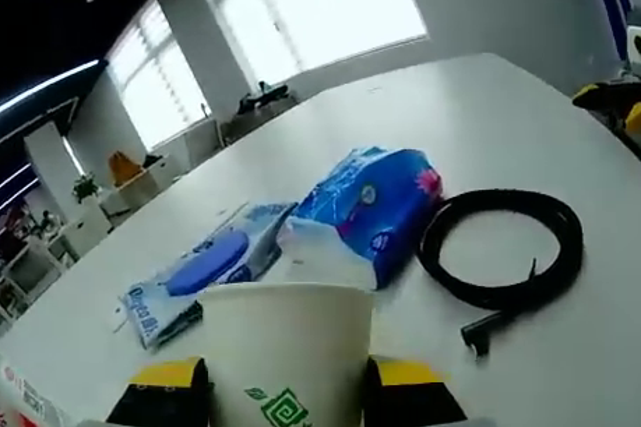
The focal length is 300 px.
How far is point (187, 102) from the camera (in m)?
3.133
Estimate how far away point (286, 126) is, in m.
1.043
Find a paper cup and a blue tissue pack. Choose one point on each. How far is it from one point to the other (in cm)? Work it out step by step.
Paper cup: pixel (286, 356), depth ≈ 8.5 cm
Blue tissue pack: pixel (376, 200), depth ≈ 22.4 cm
Offset across the image ≈ 8.9 cm
Depth offset = 22.4 - 8.5 = 13.9 cm
Total distance = sqrt(offset across the image^2 + depth offset^2) = sqrt(8.9^2 + 13.9^2) = 16.5 cm
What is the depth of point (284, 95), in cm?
232.6
